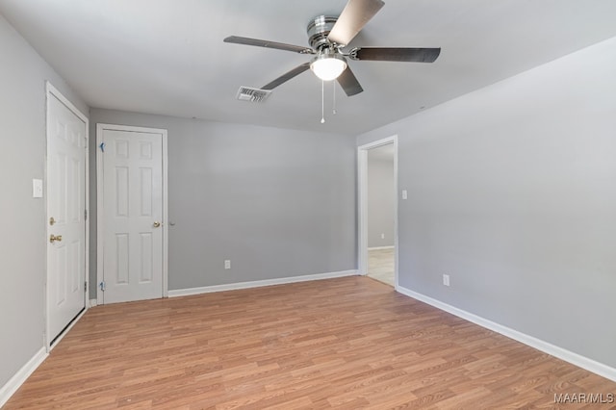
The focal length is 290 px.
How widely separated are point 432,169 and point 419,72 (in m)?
1.29

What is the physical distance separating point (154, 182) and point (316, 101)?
2.22 m

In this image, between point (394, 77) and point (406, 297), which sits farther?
point (406, 297)

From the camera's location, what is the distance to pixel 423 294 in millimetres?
3555

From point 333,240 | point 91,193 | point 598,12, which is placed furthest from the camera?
point 333,240

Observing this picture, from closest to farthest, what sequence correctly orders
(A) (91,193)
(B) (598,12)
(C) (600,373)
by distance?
(B) (598,12) < (C) (600,373) < (A) (91,193)

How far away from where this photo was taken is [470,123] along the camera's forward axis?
2975 mm

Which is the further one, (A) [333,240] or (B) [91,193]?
(A) [333,240]

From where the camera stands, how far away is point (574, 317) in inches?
86.7

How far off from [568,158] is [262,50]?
2450mm

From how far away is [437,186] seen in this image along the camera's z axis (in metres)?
3.36

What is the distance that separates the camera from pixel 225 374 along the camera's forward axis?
6.66 ft

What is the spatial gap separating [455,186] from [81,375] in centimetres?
363

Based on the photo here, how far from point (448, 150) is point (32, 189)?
12.2 feet

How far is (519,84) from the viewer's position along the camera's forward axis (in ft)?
8.31

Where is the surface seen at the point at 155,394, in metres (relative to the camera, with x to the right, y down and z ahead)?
(-0.96, 1.19, 1.82)

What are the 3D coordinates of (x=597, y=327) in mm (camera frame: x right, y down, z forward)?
(2067, 877, 2080)

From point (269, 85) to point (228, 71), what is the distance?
1.88 ft

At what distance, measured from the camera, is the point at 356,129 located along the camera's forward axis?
4.41 metres

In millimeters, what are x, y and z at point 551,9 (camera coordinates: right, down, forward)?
(1403, -1126, 1674)

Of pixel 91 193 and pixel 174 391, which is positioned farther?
pixel 91 193

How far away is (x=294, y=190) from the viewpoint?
4.41 metres

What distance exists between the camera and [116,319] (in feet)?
9.85
